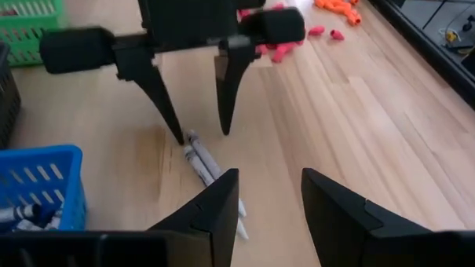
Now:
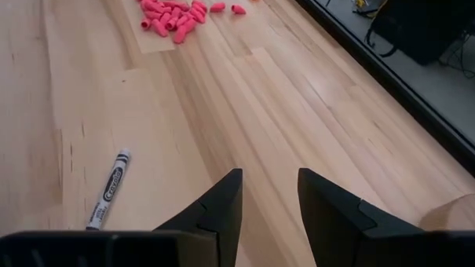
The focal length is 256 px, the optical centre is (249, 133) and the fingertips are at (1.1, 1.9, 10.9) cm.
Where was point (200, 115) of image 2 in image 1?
[292, 137]
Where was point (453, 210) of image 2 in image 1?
out of view
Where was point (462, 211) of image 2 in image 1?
out of view
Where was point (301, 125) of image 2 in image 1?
[399, 166]
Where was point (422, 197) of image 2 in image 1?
out of view
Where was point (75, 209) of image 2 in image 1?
[169, 207]
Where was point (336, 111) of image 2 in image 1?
[442, 159]
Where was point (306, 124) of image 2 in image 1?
[406, 167]
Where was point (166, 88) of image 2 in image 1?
[261, 104]
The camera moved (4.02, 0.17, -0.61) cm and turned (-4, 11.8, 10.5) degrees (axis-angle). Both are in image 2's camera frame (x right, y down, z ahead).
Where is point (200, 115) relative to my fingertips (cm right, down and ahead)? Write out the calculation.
In image 1: (292, 137)
Lens distortion: small
With the camera's turn undone = (292, 137) rotated by (4, -11.8, -10.5) degrees = (238, 116)
Disparity in x = 238 - 200 = 38 px
Pixels from centre = 238 - 249 = -11 px
Depth = (focal length · move right - pixels from centre · move ahead) / disparity = (256 · 4.02 - (-11) · (-0.61)) / 38 = (1029.12 - 6.71) / 38 = 1022.41 / 38 = 26.9 cm
Right of the camera = (x - centre x) · depth / focal length = (200 - 249) · 26.9 / 256 = -5.1 cm
Down from the camera = (y - centre y) · depth / focal length = (115 - 133) · 26.9 / 256 = -1.9 cm
Offset = (right, down, depth) - fingertips = (-5.1, -1.9, 26.9) - (1.1, 1.9, 10.9) = (-6.2, -3.8, 16.0) cm
Between the fingers? no
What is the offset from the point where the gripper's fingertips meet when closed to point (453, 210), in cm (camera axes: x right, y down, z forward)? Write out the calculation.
In image 1: out of view, so can't triangulate
Depth by eye ≈ 21.3 cm
Right of the camera ≈ 17.2 cm
Down from the camera ≈ 6.6 cm
Offset = (right, down, depth) - fingertips = (17.2, 6.6, 21.3) - (1.1, 1.9, 10.9) = (16.1, 4.7, 10.4) cm
Between the fingers? no
